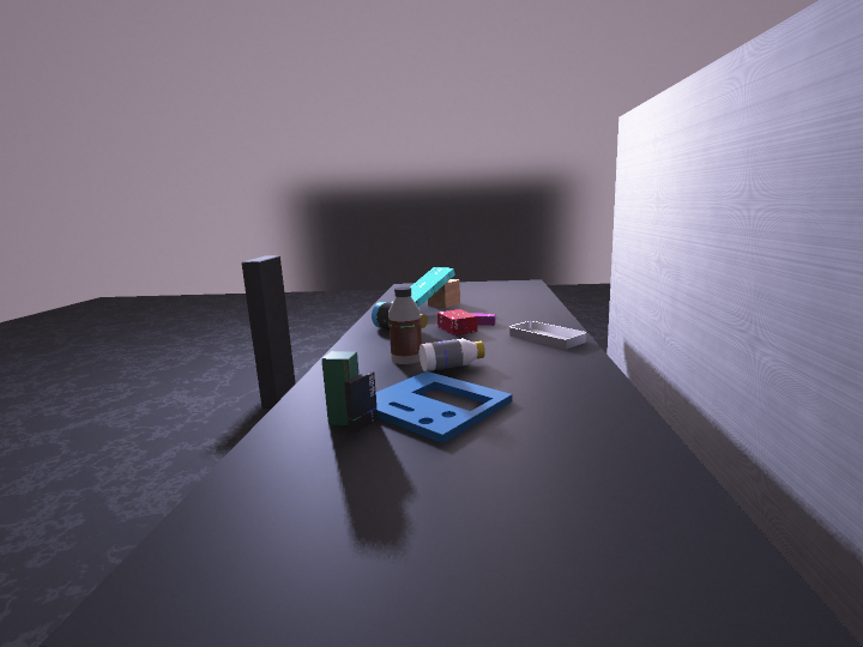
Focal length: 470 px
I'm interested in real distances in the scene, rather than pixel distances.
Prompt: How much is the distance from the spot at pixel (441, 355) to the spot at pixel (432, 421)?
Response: 19.7 cm

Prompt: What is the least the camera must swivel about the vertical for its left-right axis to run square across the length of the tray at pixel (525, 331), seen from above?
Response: 38°

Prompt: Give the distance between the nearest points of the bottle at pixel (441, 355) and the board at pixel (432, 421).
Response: 1.2 cm

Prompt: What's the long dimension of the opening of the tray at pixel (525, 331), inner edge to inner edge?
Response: 13.9 cm

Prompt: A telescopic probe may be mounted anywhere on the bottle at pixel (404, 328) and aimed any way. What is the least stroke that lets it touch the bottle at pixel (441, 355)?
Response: 2.3 cm

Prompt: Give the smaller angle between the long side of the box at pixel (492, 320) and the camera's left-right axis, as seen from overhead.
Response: 15°

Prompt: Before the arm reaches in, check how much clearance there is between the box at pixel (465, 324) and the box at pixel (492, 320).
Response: 1.0 cm

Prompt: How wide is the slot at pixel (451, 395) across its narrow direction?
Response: 5.2 cm

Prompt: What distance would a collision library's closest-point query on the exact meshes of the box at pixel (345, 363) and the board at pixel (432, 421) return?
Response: 0.8 cm

